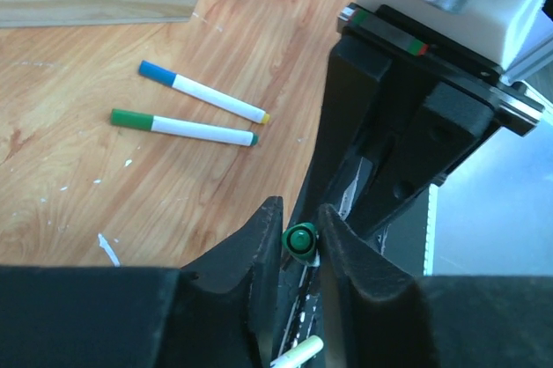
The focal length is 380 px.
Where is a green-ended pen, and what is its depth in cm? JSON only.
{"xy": [136, 121], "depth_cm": 29.7}
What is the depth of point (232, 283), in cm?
6.7
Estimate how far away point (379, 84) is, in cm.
13.0
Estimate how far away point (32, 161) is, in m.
0.25
